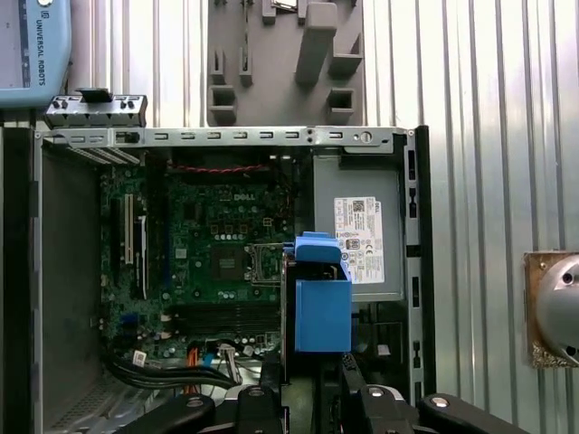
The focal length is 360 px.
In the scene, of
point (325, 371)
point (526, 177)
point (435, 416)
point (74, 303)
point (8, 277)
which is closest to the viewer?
point (435, 416)

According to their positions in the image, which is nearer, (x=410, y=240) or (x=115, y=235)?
(x=410, y=240)

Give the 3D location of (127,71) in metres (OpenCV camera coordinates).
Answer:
(-0.214, -0.197, 0.467)

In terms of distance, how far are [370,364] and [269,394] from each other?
1.274 ft

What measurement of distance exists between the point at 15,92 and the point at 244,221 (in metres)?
0.317

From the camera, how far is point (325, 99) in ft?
1.568

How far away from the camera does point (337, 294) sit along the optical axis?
0.419ft

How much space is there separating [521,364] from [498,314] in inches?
3.04

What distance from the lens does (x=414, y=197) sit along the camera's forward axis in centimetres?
31.4

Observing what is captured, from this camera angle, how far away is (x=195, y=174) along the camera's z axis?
333mm

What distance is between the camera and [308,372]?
5.30 inches

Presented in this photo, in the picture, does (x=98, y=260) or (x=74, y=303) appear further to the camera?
(x=98, y=260)

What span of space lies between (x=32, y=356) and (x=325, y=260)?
0.952 feet

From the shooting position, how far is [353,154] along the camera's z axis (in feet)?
1.020

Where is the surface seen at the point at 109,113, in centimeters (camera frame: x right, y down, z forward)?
(-16.9, -10.1, 33.4)

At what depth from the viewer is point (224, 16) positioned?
0.472 meters

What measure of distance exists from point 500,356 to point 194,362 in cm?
40.8

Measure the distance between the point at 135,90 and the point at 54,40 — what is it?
0.336ft

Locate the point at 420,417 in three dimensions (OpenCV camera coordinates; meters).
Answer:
(0.038, 0.058, 0.104)

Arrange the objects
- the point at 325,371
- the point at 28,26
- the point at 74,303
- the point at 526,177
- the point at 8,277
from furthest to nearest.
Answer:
the point at 526,177 > the point at 28,26 > the point at 74,303 > the point at 8,277 > the point at 325,371

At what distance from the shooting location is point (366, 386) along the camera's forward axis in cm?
11.6

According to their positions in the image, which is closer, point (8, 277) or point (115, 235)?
point (8, 277)

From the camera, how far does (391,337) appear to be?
321 millimetres
